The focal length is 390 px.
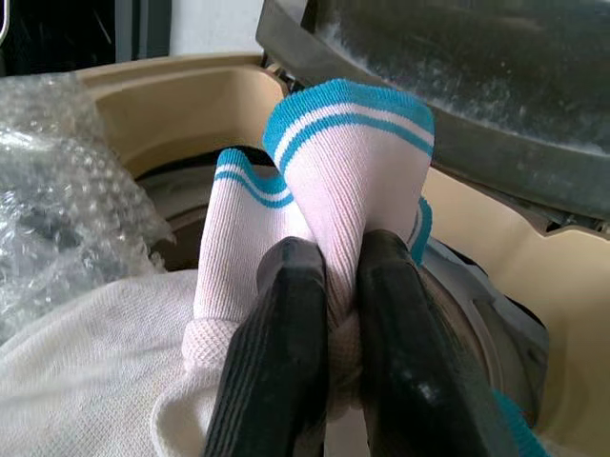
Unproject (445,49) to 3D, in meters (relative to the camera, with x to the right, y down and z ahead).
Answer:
(0.130, -0.162, 0.362)

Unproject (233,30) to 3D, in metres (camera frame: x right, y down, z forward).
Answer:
(-0.126, -0.333, 0.670)

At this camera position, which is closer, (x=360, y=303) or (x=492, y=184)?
(x=360, y=303)

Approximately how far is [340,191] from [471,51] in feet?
1.113

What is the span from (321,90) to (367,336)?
56mm

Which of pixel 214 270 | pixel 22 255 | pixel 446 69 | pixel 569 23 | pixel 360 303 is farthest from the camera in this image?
pixel 446 69

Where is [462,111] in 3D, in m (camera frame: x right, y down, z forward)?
(0.148, -0.106, 0.367)

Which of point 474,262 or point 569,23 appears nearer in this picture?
point 569,23

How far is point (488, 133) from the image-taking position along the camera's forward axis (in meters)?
0.351

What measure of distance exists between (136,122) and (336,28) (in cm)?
22.6

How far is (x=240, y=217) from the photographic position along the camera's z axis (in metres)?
0.104

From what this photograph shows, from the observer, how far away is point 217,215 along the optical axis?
104 mm

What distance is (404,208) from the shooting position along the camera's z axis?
0.092 m

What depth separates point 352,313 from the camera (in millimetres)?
74

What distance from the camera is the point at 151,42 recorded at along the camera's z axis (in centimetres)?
74.2

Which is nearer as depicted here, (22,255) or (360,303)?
(360,303)

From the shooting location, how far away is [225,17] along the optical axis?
0.670 m

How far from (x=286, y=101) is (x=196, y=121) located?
1.164 feet

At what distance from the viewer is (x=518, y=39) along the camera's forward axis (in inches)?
12.90

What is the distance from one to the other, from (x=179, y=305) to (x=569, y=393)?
0.922 feet

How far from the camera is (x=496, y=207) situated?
1.186 feet

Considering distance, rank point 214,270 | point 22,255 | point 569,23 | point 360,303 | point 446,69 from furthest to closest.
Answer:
point 446,69, point 569,23, point 22,255, point 214,270, point 360,303
